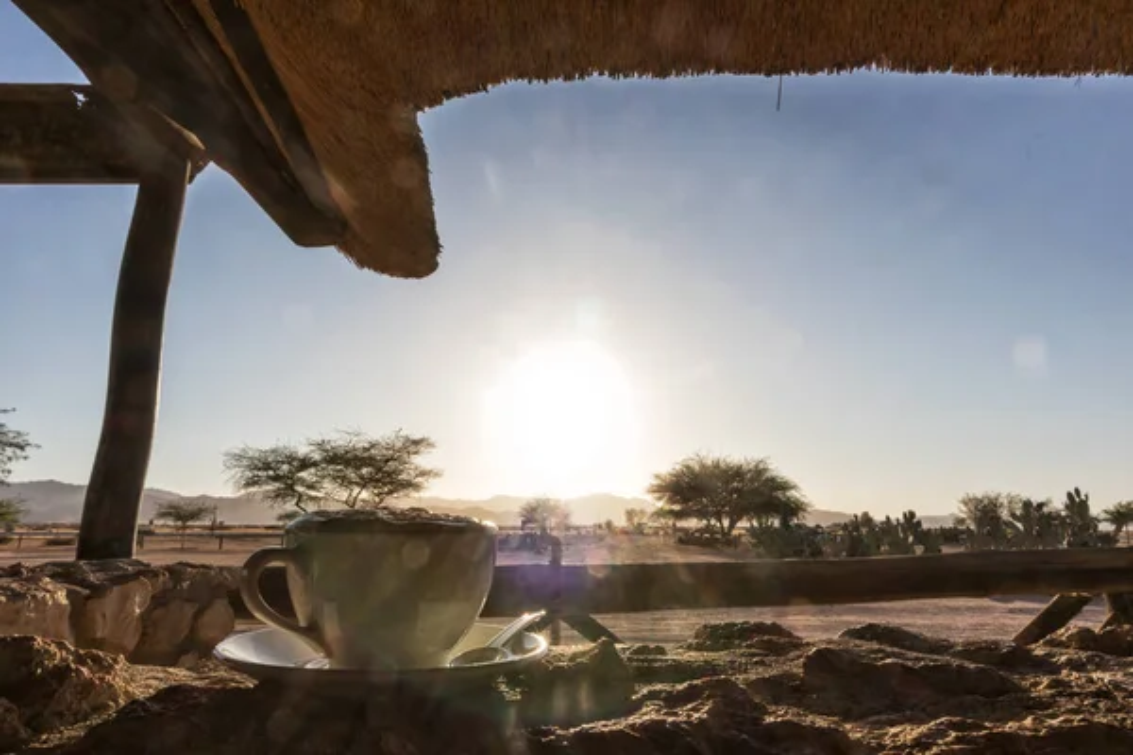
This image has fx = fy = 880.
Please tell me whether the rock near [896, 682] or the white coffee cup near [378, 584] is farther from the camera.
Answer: rock
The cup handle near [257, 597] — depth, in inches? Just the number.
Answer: 16.6
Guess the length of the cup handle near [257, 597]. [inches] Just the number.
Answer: 2.2
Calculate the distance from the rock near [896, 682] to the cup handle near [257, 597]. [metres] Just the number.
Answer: 0.331
